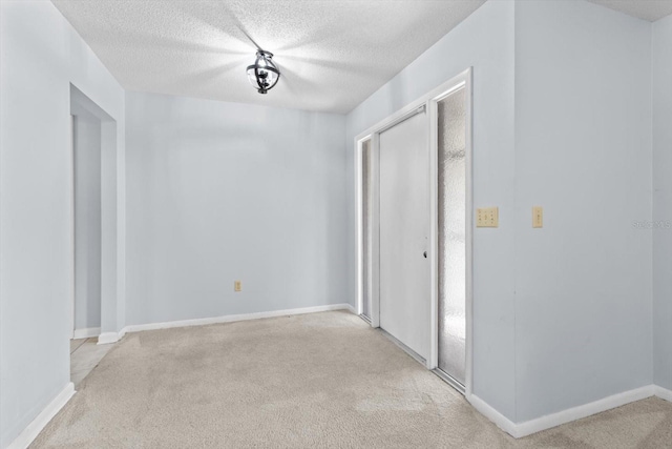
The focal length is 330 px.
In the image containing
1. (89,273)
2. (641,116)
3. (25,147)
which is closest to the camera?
(25,147)

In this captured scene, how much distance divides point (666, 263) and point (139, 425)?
10.8 feet

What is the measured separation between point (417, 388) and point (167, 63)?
10.3ft

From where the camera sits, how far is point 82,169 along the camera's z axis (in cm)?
321

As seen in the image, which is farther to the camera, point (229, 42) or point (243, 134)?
point (243, 134)

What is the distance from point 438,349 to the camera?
250 centimetres

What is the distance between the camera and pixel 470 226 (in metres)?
2.03

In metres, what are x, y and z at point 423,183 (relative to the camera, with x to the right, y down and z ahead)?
(0.70, -0.33, 2.66)

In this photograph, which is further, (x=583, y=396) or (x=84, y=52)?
(x=84, y=52)

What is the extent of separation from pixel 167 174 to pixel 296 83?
5.33 ft

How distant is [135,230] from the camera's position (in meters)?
3.36

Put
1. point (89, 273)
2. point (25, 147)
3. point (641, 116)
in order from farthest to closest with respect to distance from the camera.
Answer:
point (89, 273), point (641, 116), point (25, 147)

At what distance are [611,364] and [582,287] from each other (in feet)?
1.77

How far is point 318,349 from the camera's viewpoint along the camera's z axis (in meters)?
2.89

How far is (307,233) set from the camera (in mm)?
3986

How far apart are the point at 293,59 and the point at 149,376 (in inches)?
104

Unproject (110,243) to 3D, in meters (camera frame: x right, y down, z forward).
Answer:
(-2.11, 0.18, 3.11)

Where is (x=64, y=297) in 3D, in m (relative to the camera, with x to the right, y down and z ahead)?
(-1.75, 0.47, 2.14)

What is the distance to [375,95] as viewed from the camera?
11.1 feet

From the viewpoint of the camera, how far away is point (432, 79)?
2.44m

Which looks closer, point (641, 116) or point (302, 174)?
point (641, 116)

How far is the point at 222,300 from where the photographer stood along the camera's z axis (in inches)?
143

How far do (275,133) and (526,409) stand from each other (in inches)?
133
